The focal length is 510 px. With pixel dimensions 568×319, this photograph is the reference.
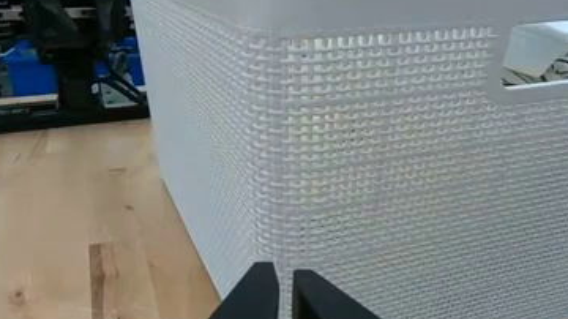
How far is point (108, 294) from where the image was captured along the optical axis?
0.350 m

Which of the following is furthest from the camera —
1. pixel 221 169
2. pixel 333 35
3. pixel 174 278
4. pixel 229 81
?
pixel 174 278

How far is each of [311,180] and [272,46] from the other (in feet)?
0.185

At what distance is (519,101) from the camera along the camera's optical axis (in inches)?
9.22

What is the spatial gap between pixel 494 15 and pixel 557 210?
124 millimetres

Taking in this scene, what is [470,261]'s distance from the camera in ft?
0.884

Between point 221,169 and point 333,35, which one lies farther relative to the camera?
point 221,169

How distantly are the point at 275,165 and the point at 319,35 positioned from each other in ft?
0.169

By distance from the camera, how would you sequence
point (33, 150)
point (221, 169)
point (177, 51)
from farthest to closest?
point (33, 150) → point (177, 51) → point (221, 169)

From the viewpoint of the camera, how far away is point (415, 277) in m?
0.257

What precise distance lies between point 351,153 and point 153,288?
214 millimetres

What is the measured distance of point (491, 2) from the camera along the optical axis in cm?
20.6

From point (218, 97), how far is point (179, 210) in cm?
24.3

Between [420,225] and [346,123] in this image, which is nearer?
[346,123]

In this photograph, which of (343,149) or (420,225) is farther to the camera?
(420,225)

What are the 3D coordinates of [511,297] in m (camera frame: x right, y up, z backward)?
(0.130, -0.080, -0.300)

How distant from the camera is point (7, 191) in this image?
0.493m

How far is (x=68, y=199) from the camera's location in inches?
18.99

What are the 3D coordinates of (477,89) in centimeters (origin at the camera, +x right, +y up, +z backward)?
(7.9, 2.8, -22.2)

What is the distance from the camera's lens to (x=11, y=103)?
29.09 inches

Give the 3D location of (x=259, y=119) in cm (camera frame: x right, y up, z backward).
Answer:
(-1.0, 1.5, -19.8)

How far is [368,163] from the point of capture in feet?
0.708

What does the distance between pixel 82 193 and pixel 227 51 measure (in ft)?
1.127
